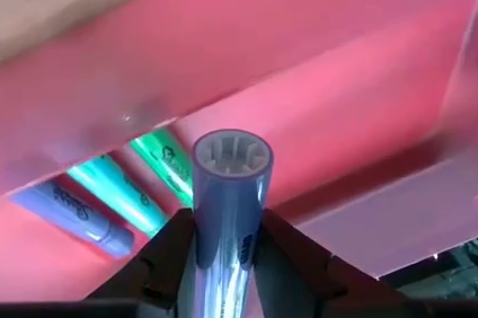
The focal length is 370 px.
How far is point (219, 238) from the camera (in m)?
0.09
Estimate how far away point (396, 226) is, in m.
0.22
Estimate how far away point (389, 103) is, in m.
0.20
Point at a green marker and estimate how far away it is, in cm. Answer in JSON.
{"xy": [156, 144], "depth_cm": 15.2}
